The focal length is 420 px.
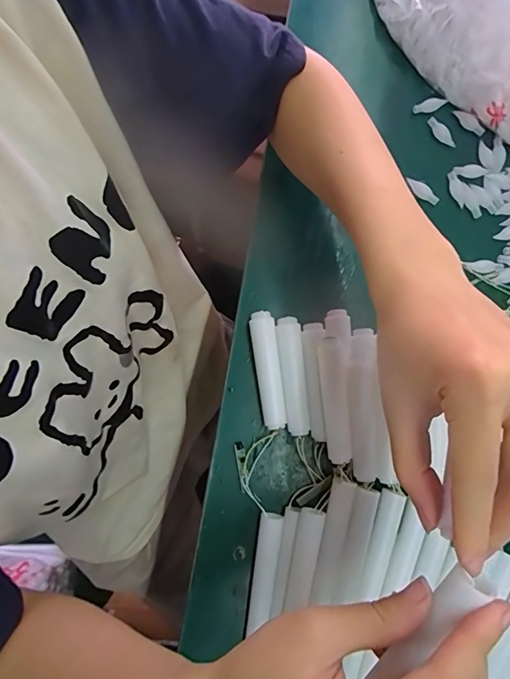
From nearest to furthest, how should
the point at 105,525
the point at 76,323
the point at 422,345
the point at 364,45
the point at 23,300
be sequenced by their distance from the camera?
the point at 422,345 < the point at 23,300 < the point at 76,323 < the point at 364,45 < the point at 105,525

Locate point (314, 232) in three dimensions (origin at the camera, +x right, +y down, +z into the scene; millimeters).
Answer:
(50, -91, 361)

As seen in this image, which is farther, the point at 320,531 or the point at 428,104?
the point at 428,104

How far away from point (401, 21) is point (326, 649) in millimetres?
481

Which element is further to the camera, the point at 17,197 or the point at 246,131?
the point at 246,131

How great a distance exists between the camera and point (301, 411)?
321 millimetres

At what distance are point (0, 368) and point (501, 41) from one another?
0.456 metres

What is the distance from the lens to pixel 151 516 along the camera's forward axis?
514 millimetres

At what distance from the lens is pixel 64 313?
251 mm

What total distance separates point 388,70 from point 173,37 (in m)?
0.263

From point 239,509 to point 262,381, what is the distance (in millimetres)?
97

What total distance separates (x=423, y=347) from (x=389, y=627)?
117mm

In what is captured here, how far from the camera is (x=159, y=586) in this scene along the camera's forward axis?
51.9 centimetres

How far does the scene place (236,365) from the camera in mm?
338

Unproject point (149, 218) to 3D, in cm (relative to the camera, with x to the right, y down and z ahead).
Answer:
(-7.6, -8.7, 30.4)

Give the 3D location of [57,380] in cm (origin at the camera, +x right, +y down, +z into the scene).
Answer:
(-12.3, 2.5, 26.5)

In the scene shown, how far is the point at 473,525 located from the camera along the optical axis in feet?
0.545

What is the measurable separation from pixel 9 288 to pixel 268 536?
0.232 meters

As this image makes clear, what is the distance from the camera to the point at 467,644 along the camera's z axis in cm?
15.7

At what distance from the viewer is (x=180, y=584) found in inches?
20.75

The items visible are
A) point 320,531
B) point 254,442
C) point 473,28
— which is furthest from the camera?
point 473,28

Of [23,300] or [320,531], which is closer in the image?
[23,300]

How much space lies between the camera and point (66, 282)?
24.3 centimetres
